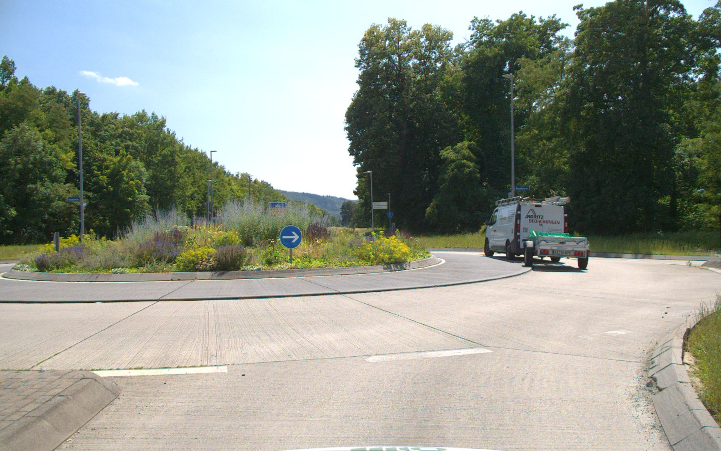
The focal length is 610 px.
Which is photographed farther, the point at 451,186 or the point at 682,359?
the point at 451,186

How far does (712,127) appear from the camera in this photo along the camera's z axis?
131 ft

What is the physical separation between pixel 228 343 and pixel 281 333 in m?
0.78

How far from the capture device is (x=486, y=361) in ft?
21.8

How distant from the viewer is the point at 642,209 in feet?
121

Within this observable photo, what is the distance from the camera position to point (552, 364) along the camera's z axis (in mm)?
6407

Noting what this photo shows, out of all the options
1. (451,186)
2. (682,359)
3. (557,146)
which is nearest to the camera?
(682,359)

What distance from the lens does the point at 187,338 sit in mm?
7926

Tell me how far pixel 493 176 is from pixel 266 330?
183 ft

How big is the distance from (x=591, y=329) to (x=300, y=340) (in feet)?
13.2

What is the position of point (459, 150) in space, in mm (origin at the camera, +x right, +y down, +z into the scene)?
(8563, -6267, 56115)

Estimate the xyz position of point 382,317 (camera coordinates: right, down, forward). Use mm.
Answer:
(255, 1407, 9360)

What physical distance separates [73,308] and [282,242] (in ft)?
20.4

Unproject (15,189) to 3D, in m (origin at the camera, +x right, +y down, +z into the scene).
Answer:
(-28.98, -2.56, 50.08)

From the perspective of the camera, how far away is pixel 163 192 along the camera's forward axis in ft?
243

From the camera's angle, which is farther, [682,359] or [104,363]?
[104,363]

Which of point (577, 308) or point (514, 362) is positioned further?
point (577, 308)

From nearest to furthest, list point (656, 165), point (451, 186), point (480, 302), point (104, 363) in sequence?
point (104, 363), point (480, 302), point (656, 165), point (451, 186)

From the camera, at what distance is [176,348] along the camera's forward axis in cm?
744

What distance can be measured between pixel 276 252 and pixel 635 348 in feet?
34.2

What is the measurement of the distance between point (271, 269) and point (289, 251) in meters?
3.03

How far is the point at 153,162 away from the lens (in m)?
75.4

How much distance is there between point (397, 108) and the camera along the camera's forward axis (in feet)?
201
